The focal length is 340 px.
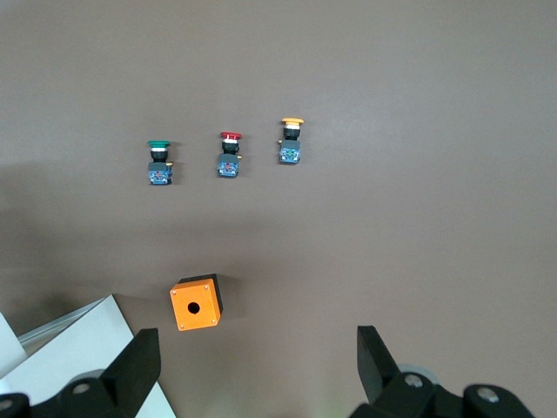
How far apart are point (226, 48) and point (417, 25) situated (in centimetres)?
33.9

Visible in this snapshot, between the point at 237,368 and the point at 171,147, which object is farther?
the point at 237,368

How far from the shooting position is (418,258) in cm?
64.4

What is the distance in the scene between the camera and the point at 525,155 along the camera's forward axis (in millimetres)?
615

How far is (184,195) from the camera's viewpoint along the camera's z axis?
0.633m

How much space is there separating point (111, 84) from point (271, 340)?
1.870ft

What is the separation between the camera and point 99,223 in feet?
2.105

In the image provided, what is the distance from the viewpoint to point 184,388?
685 millimetres

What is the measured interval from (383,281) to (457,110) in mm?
345

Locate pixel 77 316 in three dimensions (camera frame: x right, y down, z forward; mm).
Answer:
(-376, 196, 617)

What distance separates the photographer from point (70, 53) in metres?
0.601

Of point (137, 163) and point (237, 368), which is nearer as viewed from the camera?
point (137, 163)

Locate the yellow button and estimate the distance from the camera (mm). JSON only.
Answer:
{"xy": [291, 140], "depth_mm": 593}

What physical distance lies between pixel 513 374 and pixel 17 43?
1.135 metres

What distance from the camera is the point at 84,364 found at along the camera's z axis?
511 mm

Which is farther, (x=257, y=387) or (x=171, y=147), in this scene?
(x=257, y=387)

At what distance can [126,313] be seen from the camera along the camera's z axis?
663mm

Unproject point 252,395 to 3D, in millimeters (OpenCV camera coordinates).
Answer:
(-57, 380, 686)
